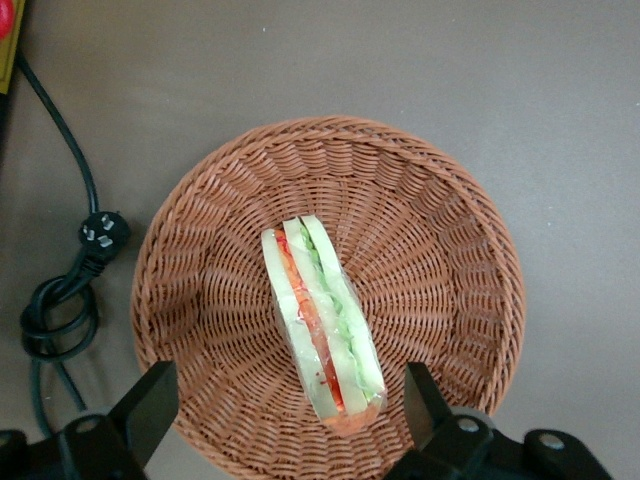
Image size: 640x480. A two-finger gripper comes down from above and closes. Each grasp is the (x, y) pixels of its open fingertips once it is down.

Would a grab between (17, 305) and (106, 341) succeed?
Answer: Yes

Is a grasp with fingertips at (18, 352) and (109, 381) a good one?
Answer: No

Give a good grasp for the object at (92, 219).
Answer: [[68, 259], [105, 280]]

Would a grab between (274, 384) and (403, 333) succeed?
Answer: Yes

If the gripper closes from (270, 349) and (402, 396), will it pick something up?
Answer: Yes

